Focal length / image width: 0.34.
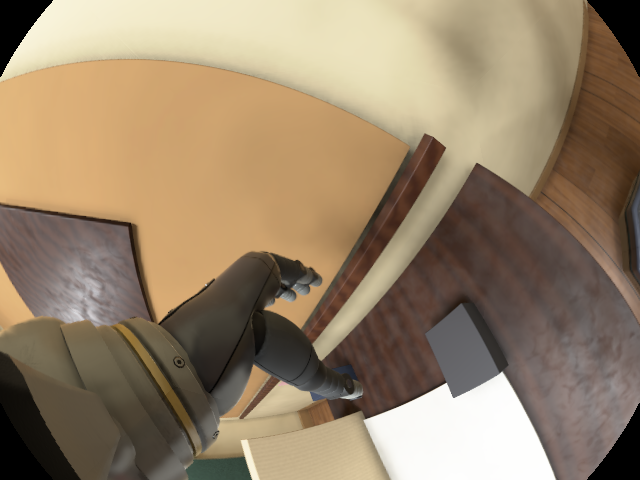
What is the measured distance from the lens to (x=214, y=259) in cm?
29.3

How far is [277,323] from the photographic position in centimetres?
9.3

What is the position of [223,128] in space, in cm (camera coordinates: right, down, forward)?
(-10.1, -11.7, 19.0)

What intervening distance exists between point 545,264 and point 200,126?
18.87 inches

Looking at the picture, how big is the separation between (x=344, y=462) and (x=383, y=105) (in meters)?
0.731

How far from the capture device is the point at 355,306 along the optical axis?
23.04 inches

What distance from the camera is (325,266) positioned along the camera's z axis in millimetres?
381

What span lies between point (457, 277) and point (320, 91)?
1.204ft

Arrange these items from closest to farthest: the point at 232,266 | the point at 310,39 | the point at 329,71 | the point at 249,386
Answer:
the point at 232,266 → the point at 310,39 → the point at 329,71 → the point at 249,386

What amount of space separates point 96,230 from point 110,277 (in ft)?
0.310

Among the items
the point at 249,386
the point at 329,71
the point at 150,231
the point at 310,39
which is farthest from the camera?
the point at 249,386

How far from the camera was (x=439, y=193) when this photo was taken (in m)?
0.403

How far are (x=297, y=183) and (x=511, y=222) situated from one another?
33.7 centimetres

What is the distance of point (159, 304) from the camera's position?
31.0cm

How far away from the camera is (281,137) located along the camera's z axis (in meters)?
0.219

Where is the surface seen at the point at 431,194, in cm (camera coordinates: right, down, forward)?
(22.9, -9.3, 39.7)

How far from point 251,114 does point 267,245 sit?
18.2 centimetres

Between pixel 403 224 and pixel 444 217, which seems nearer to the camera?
pixel 444 217

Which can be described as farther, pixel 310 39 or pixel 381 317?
pixel 381 317

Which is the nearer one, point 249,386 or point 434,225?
point 434,225

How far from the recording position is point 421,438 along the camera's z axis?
11.06 inches

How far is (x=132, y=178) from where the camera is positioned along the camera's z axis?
0.178m

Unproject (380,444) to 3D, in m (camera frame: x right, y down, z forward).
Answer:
(0.155, 0.523, 0.361)
